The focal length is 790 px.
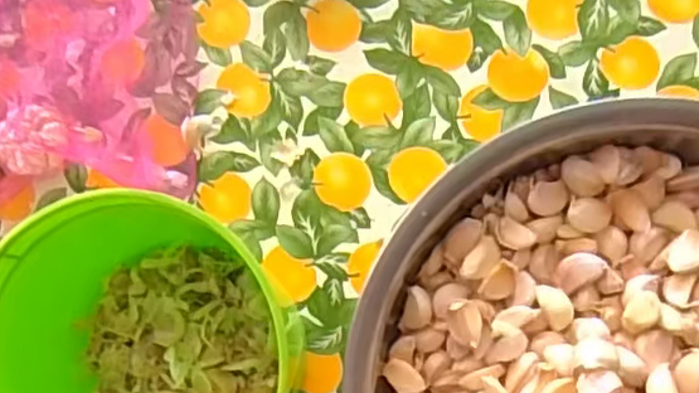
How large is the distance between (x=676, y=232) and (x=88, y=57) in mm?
489

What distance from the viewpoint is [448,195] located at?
0.513 metres

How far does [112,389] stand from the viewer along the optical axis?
2.009ft

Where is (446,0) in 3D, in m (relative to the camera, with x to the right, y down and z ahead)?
(0.081, -0.159, 0.663)

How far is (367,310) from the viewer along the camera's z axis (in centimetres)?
50.8

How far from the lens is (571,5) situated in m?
0.646

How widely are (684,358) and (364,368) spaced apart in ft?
0.678

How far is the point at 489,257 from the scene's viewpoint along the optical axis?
0.520 m

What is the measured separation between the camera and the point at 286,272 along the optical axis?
0.644m

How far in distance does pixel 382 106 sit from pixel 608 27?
191mm

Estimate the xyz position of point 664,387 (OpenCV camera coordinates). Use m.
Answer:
(0.198, 0.120, 0.481)

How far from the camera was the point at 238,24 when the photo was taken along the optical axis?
0.684 meters

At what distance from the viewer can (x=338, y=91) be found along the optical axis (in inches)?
26.11

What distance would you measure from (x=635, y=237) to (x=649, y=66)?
0.561ft

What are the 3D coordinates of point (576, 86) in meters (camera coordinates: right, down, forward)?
(0.182, -0.086, 0.635)

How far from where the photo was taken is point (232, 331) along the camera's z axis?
1.996ft
